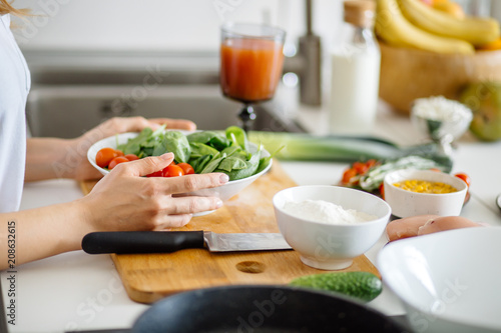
Query: gripper aperture needed for the leek?
[A] 0.04 m
[B] 0.06 m
[C] 0.11 m
[D] 0.18 m
Result: A
Query: How far away does the black frying pan sit from the point where this was shot?
[A] 0.44 m
[B] 0.95 m
Result: B
Query: the glass of orange juice how wide
[A] 0.03 m
[B] 0.10 m
[C] 0.05 m
[D] 0.01 m
Result: B
Query: Along its longest axis, how long is the white bowl of salad near x=189, y=156?
[A] 0.12 m
[B] 0.24 m
Result: B
Query: What's the distance from my viewpoint to the white bowl of salad near x=189, y=156?
[A] 1.31 m
[B] 0.60 m
[C] 0.27 m
Result: A
Query: How distant is the white bowl of salad near x=189, y=156 from the black frying pan near x=261, y=312?
[A] 0.40 m
[B] 0.76 m
[C] 0.11 m
[D] 0.21 m
Result: A
